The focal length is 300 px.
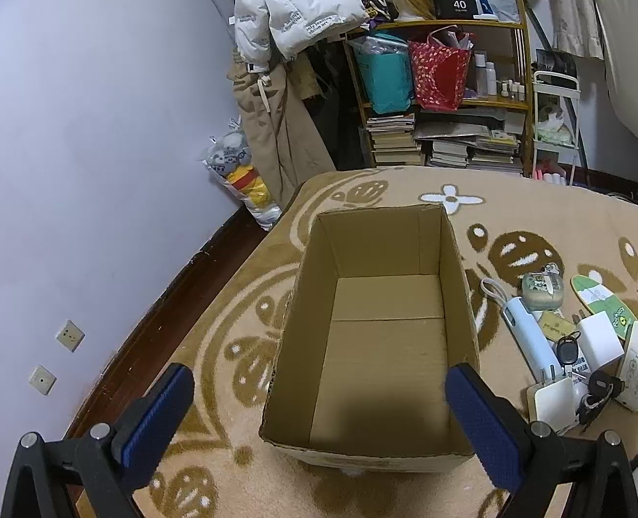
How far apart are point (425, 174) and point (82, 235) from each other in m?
1.02

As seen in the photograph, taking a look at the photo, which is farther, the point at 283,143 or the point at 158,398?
the point at 283,143

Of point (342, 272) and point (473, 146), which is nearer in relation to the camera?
point (342, 272)

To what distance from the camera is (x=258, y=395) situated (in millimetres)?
315

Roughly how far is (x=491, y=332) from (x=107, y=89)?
1243mm

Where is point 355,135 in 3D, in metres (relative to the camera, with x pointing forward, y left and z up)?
(1.208, -0.155, 0.533)

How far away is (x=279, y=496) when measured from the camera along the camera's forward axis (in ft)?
0.70

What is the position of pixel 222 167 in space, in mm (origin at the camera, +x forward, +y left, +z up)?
(1113, 379, 366)

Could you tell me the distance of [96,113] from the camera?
0.72 metres

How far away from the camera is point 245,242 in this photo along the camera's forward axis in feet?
4.51

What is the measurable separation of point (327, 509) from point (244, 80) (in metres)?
1.22

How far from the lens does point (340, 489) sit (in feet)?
0.69

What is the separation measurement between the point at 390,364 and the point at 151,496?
1.072 feet

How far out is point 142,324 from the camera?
1.00m

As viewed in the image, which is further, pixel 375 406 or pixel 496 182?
pixel 496 182

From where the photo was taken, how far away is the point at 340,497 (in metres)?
0.20

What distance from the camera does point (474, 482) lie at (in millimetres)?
185
